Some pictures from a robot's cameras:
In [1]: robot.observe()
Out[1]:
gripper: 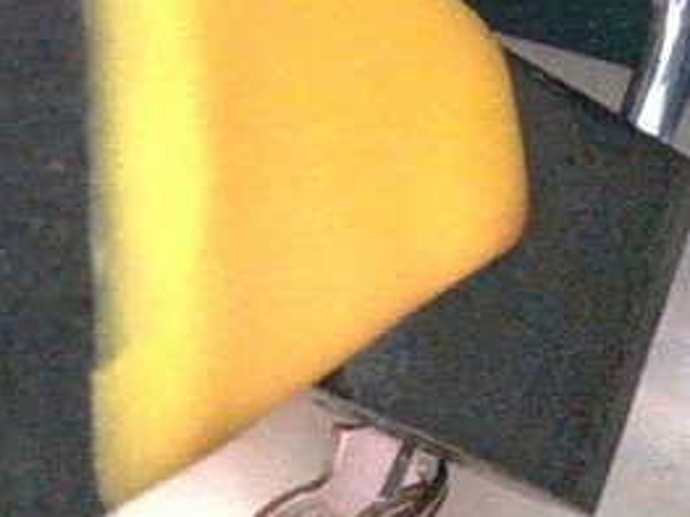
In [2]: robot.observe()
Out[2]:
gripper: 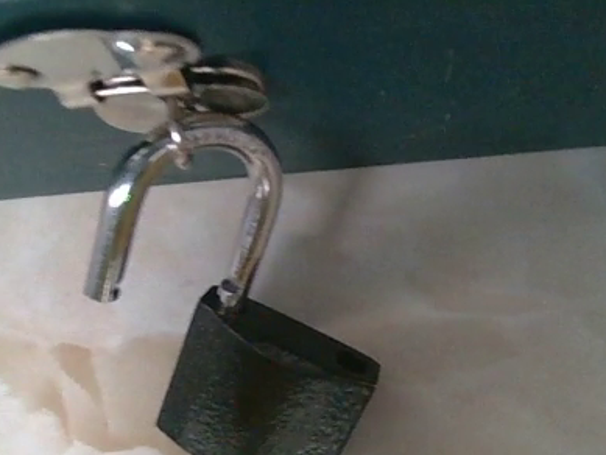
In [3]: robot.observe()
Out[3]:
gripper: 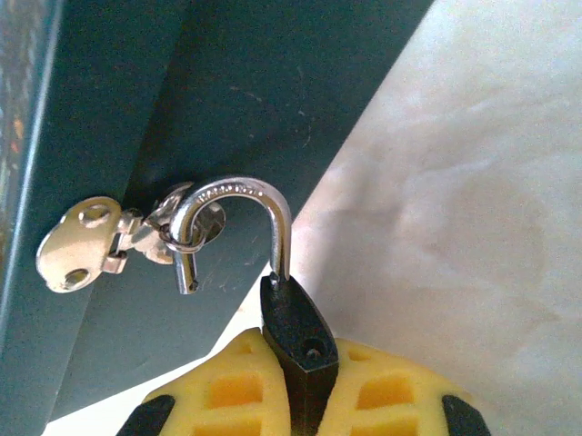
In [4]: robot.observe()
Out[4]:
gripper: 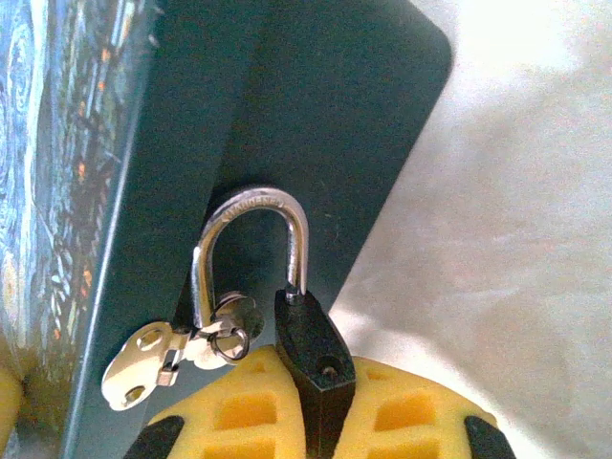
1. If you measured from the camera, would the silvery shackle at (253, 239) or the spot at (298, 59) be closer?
spot at (298, 59)
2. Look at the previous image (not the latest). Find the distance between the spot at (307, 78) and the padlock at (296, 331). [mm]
54
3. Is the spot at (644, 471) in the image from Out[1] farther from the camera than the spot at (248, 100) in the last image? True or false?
True.
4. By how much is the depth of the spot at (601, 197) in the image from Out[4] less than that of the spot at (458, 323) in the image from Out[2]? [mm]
33
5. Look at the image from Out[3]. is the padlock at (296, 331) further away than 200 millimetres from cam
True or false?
False.
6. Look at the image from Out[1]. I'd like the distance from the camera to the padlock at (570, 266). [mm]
78
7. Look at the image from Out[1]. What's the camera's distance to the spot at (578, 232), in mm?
78
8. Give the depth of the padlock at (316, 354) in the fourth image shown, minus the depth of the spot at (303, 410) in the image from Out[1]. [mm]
-36
